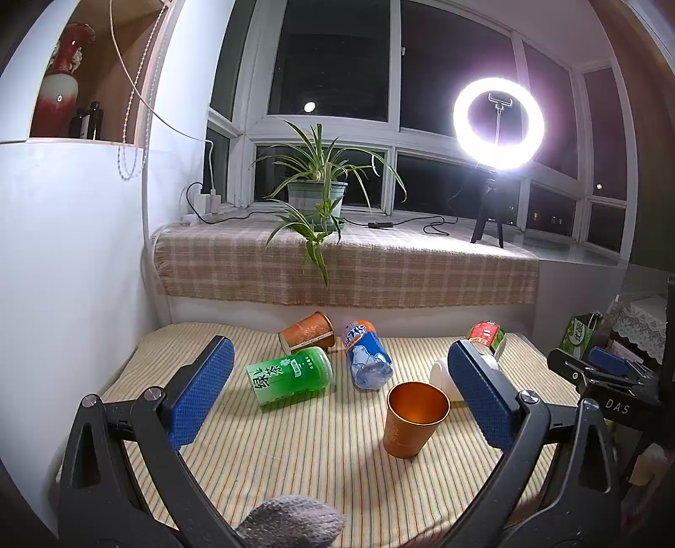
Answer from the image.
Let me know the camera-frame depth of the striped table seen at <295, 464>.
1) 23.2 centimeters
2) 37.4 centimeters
1)
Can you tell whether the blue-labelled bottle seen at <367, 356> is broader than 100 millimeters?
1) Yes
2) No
2)
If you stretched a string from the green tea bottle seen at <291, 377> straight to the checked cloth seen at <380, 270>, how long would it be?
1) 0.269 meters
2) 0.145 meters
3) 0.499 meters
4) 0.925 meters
1)
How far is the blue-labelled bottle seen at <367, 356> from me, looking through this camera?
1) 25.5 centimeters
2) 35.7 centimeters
2)
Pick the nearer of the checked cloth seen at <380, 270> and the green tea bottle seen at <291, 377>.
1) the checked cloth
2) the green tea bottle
2)
